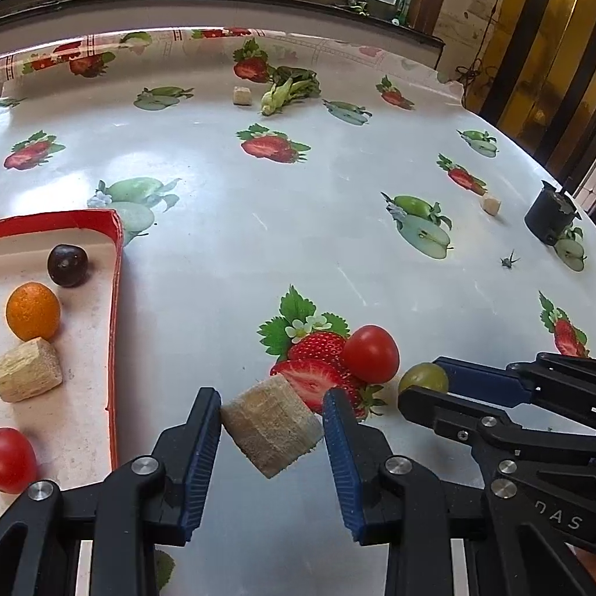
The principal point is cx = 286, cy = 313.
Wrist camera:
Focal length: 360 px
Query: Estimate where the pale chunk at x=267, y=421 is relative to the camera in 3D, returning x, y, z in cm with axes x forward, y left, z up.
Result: [11.4, 0.1, -3.8]
